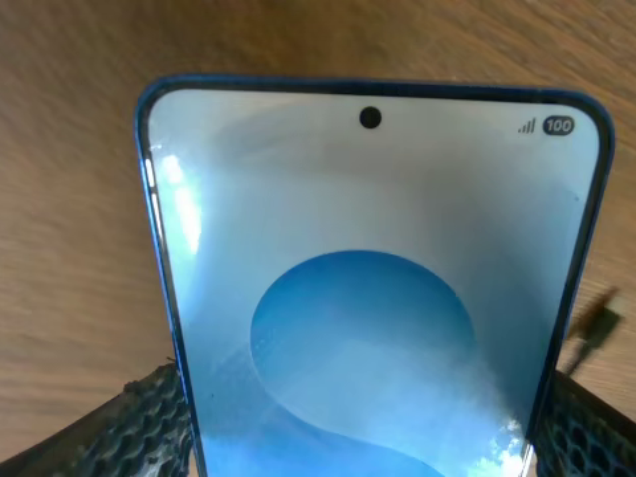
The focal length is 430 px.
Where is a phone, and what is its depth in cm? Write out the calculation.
Pixel: (372, 210)
Edge pixels: (160, 274), (576, 285)
Size in pixels = √((576 - 160)² + (285 - 274)²) = 416 px
True size ≈ 7.5 cm
Depth = focal length × true size / size in pixels = 430 × 7.5 / 416 = 7.8 cm
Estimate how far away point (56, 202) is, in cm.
11.7
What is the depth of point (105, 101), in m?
0.110
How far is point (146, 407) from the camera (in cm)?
7.9
